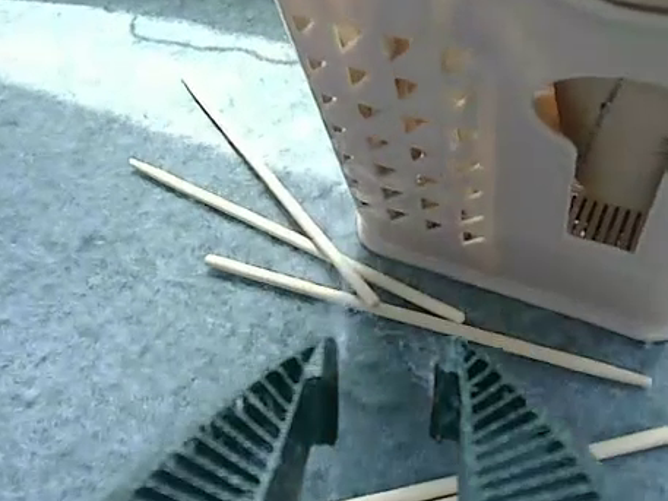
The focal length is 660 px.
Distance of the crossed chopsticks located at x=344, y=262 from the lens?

28.3 centimetres

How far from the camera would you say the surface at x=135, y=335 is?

29.7 centimetres

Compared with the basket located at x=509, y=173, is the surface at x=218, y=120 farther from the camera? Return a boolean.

true

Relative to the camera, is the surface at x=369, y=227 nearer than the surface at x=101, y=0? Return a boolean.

true

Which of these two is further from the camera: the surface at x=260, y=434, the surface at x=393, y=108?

the surface at x=393, y=108

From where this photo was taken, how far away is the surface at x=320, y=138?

33.5 centimetres

